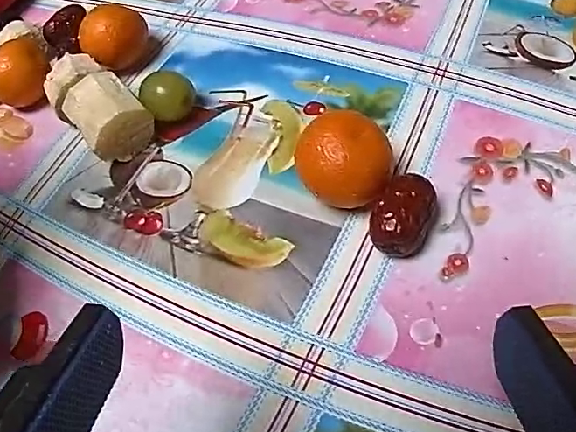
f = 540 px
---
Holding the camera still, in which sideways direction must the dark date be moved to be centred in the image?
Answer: Left.
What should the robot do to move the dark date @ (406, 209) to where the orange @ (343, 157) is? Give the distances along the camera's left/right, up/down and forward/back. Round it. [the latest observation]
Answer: Left: 0.02 m, up: 0.02 m and forward: 0.01 m.
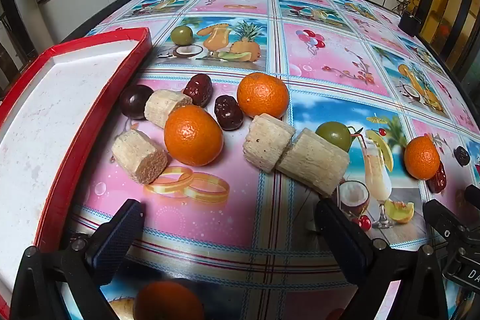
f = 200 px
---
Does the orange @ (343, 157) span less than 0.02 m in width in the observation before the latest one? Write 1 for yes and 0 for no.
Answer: 0
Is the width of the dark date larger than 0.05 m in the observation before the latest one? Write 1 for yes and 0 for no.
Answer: 0
